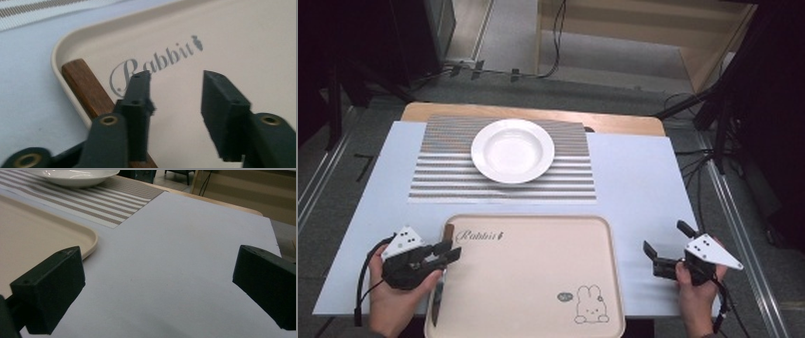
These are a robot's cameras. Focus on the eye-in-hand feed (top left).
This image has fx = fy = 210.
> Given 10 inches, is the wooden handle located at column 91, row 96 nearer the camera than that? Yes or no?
yes
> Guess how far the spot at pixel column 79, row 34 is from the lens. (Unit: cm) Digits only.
15.7
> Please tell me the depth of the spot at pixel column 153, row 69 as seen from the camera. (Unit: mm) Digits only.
163
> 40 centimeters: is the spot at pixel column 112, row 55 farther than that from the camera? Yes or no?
no
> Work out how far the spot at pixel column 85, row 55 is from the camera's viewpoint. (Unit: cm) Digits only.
15.8
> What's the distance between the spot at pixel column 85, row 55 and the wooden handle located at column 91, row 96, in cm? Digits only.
4.5
